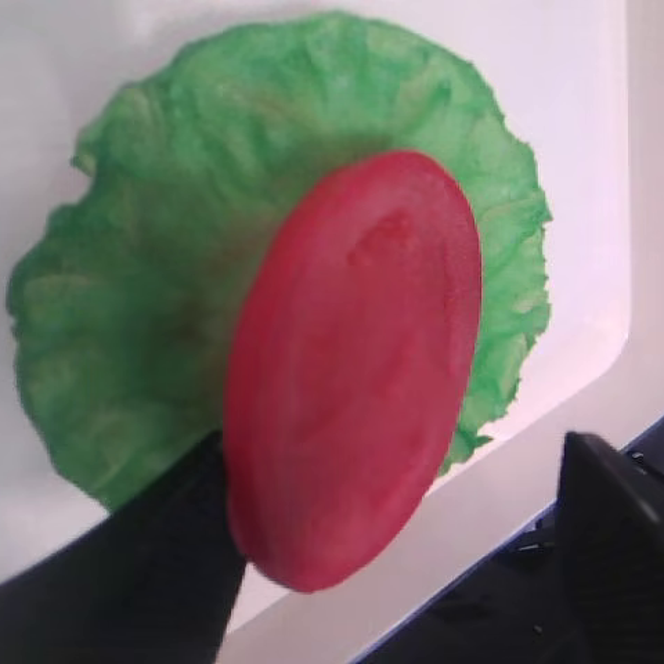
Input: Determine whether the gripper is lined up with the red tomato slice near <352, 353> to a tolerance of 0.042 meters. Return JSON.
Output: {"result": true}
